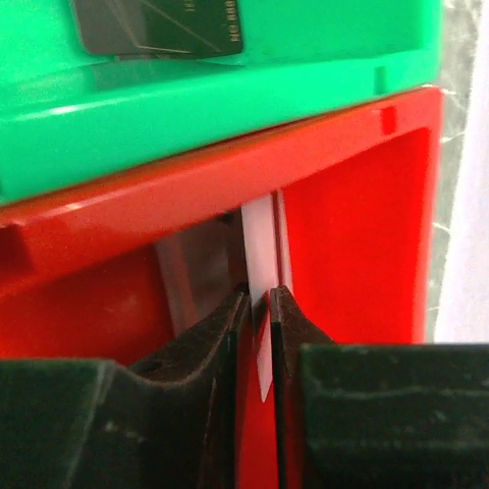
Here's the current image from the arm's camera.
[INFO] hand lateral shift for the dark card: 1.3 in left
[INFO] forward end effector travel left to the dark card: 2.1 in
